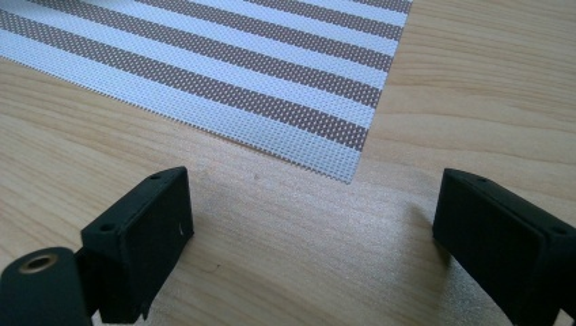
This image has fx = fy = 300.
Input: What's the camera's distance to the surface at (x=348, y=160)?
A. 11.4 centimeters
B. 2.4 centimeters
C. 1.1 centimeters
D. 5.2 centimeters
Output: A. 11.4 centimeters
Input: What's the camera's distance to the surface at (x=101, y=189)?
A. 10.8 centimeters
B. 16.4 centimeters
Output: A. 10.8 centimeters
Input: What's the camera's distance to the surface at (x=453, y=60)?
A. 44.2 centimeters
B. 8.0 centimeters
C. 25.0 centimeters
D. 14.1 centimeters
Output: D. 14.1 centimeters
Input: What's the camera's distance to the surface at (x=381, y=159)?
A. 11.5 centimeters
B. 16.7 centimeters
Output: A. 11.5 centimeters
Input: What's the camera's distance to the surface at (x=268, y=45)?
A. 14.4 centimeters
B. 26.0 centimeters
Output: A. 14.4 centimeters
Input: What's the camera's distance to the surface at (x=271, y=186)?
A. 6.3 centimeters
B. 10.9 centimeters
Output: B. 10.9 centimeters
